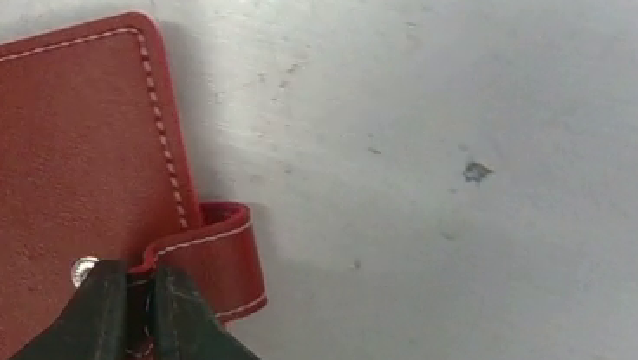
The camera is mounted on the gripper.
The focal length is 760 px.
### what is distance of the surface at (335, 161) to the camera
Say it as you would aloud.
Sixteen centimetres.

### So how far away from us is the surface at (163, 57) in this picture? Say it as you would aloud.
Fifteen centimetres.

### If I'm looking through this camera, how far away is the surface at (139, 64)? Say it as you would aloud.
Fifteen centimetres.

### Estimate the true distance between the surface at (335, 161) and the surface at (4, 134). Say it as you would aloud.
Seven centimetres.

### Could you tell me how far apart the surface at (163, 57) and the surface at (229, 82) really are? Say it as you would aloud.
Two centimetres.

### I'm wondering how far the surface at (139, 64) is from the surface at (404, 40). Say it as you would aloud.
Five centimetres.

